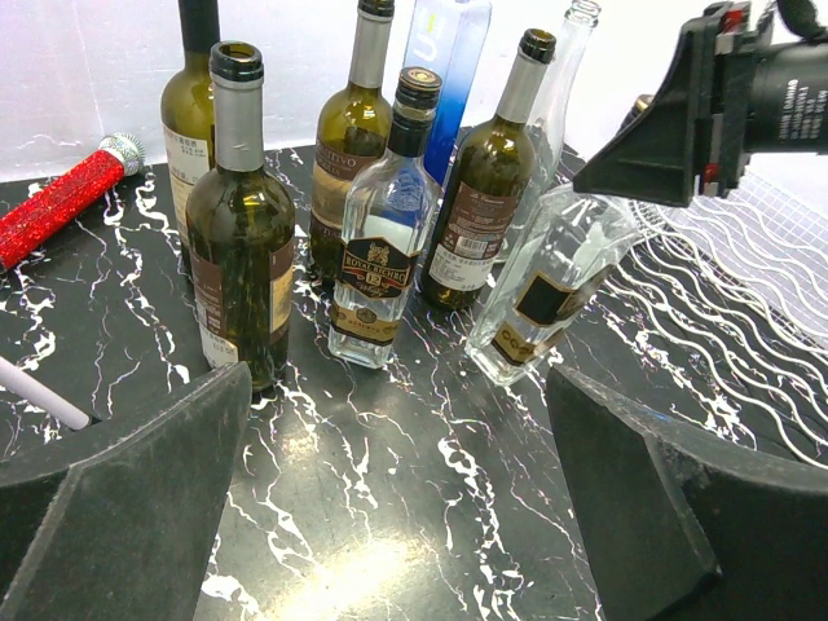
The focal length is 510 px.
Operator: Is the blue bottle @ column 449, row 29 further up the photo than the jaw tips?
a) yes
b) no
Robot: a
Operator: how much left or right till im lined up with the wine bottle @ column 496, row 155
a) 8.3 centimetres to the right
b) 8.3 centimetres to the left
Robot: a
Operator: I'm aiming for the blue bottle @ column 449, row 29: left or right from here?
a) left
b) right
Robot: b
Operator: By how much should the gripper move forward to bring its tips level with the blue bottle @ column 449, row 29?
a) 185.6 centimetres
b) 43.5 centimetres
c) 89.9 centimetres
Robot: b
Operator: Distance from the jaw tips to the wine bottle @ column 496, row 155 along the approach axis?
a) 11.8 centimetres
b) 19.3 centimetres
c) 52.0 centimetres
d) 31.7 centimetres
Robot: d
